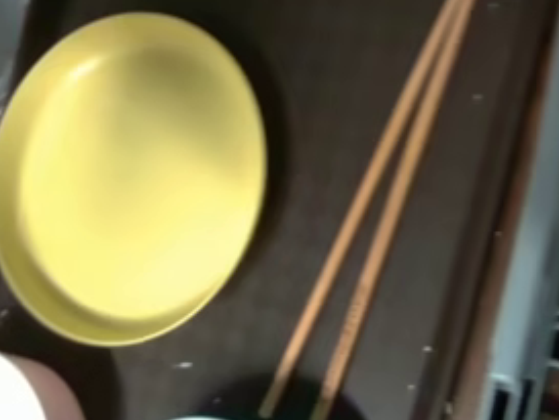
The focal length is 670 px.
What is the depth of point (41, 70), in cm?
39.4
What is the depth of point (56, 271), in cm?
40.1
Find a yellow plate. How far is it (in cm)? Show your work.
Position in the image: (125, 169)
Endpoints: (73, 339), (179, 20)
Size in the image = sqrt((179 - 73)^2 + (339 - 20)^2) = 336 px
Real size: about 18.7 cm
Distance = focal length * real size / size in the image = 670 * 18.7 / 336 = 37.3 cm
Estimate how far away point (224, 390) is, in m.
0.355
